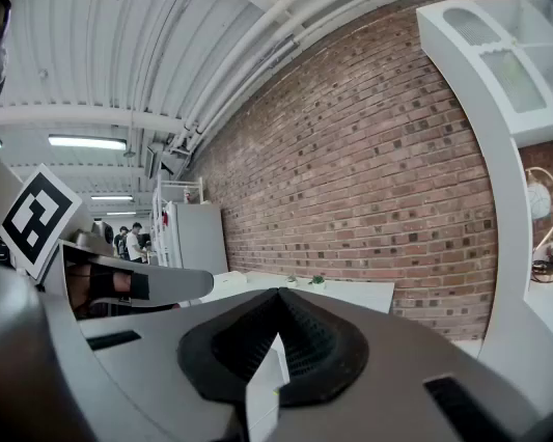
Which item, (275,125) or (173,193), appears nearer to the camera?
(275,125)

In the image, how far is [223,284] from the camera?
1064mm

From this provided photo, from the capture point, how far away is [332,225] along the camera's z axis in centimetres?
92.7

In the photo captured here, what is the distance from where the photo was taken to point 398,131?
60.5 centimetres

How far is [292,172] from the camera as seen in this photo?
111.3 cm

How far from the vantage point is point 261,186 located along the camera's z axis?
4.456ft

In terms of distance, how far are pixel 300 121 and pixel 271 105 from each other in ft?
1.42

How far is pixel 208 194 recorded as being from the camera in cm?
223.0

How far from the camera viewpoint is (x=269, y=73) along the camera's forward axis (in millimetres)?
1157

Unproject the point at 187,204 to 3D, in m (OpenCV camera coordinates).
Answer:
(-0.952, -0.164, 1.531)

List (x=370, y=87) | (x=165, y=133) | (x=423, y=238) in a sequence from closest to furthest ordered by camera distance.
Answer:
(x=423, y=238) → (x=370, y=87) → (x=165, y=133)

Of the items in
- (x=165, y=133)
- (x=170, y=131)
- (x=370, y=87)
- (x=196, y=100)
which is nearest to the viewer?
(x=370, y=87)

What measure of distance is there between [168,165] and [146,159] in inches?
19.05

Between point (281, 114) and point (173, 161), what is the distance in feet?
8.03

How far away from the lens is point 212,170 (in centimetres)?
210.6

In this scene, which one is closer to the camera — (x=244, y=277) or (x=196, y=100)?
(x=244, y=277)

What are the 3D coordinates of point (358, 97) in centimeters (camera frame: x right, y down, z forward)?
(49.1, -74.0, 71.0)

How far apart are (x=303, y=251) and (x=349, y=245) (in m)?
0.34

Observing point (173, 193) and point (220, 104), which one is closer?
point (220, 104)

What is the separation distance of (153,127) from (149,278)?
2.69 metres

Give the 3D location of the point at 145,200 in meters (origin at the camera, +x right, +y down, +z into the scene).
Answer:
(-3.262, -0.469, 3.225)

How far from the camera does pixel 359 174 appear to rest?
0.79 m

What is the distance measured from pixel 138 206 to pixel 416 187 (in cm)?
478.2
